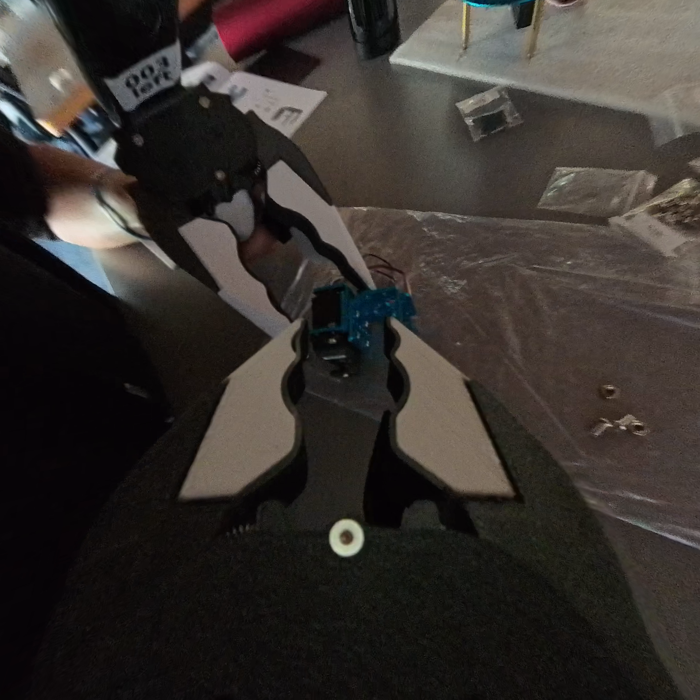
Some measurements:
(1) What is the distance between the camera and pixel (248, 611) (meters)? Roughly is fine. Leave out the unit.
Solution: 0.04
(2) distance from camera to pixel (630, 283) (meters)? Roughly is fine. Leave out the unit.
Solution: 0.18
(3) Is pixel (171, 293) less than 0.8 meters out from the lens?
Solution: Yes
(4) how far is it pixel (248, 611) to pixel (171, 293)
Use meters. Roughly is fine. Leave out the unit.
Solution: 0.35
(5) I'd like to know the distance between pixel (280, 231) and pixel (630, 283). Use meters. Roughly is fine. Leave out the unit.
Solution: 0.23
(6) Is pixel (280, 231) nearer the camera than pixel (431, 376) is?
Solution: No
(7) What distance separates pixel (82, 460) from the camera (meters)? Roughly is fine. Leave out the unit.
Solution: 0.18
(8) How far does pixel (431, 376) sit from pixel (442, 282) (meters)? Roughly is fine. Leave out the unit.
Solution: 0.15
